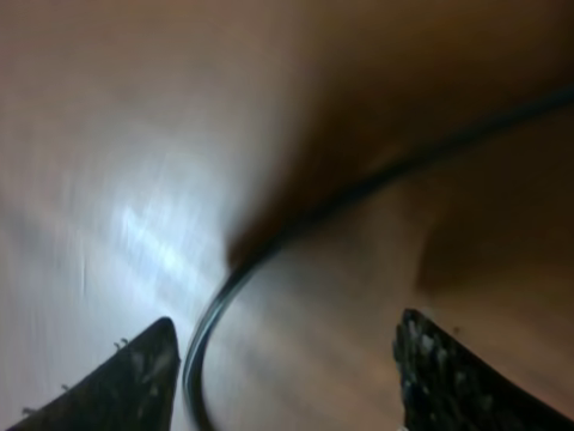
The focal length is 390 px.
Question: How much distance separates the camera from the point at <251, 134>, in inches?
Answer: About 3.9 inches.

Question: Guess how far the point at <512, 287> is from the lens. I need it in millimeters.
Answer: I'd say 106 millimeters.

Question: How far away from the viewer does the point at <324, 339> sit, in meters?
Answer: 0.118 meters.

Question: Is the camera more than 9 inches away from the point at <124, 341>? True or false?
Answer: False.

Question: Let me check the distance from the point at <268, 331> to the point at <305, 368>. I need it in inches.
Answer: It comes to 0.7 inches.

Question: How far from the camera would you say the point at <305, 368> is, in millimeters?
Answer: About 123 millimeters.

